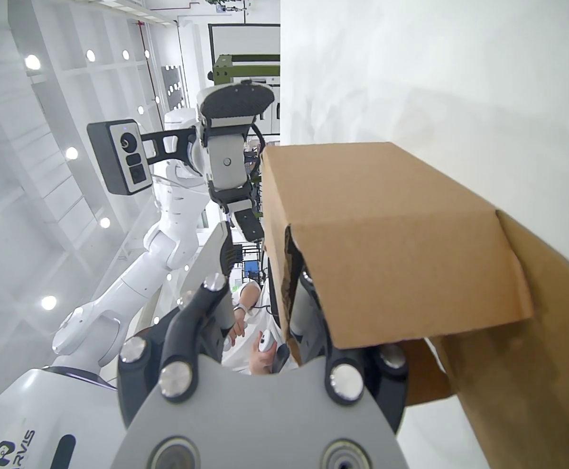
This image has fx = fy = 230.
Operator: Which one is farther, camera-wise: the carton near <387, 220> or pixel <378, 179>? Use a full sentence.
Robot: Comparing the carton near <387, 220> with pixel <378, 179>, the object at greater depth is pixel <378, 179>.
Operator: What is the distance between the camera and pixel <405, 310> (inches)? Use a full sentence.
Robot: The distance between the lens and pixel <405, 310> is 2.5in.
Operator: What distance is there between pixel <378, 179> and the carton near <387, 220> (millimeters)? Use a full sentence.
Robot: The distance separating pixel <378, 179> and the carton near <387, 220> is roughly 30mm.
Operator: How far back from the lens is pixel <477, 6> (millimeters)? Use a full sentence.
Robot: From where the picture was taken, pixel <477, 6> is about 71mm away.
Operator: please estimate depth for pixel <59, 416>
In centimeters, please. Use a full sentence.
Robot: The camera sees pixel <59, 416> at a depth of 30.7cm.
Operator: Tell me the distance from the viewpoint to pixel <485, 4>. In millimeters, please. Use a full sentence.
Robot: In camera coordinates, pixel <485, 4> has a depth of 68mm.
